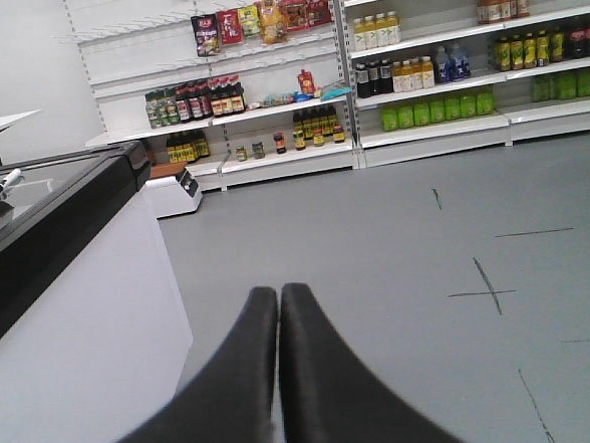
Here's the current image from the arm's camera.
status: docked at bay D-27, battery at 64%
Prompt: How far apart, point to point, are point (502, 404) and the point at pixel (70, 338) (cm)?
Response: 109

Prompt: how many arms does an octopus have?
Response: an octopus has eight arms.

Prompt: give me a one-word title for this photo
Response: store

Prompt: What is the depth value of the point at pixel (70, 338) (cm)?
Response: 72

Prompt: which of point (138, 159) and point (208, 288) does the camera see from farther away
Response: point (208, 288)

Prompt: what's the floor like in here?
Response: plain grey with dark lines

Prompt: Need depth of point (262, 428) from the camera. Use cm.
Response: 8

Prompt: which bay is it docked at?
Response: it's docked at bay D-27.

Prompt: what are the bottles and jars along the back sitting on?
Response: on white shelves

